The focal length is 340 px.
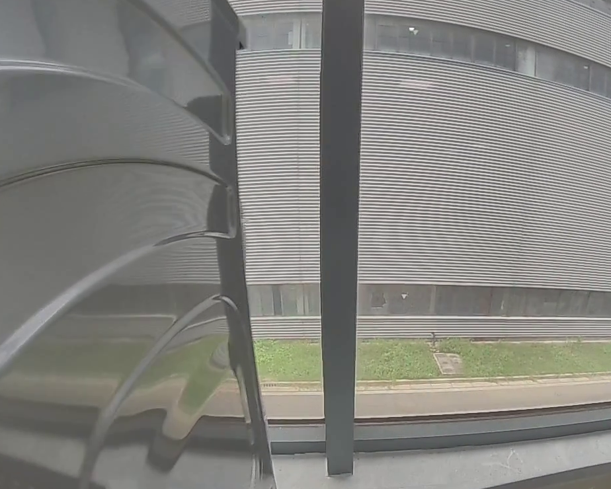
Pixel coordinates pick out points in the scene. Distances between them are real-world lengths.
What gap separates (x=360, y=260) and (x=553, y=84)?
2.054 ft

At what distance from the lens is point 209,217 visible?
0.275 meters

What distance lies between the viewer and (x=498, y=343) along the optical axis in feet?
2.599

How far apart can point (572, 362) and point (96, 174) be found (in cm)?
113.7

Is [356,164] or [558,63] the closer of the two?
[356,164]

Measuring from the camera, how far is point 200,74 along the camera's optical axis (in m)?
0.249

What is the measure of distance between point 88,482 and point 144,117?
0.556ft

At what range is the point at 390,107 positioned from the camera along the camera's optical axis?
72.5 centimetres

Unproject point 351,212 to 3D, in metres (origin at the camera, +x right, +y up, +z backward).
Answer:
(0.078, 0.057, -0.606)

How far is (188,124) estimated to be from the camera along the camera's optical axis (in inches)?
9.19

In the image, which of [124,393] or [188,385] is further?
[188,385]

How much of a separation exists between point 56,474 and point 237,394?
230 mm

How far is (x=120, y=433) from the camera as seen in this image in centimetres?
13.0

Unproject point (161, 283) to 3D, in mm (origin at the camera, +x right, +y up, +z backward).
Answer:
(-81, -19, -190)

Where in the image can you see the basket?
(550, 480)

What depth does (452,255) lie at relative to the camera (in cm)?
76.5

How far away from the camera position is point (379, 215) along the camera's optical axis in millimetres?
765

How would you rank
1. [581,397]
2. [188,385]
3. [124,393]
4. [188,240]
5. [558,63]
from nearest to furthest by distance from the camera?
[124,393], [188,385], [188,240], [558,63], [581,397]
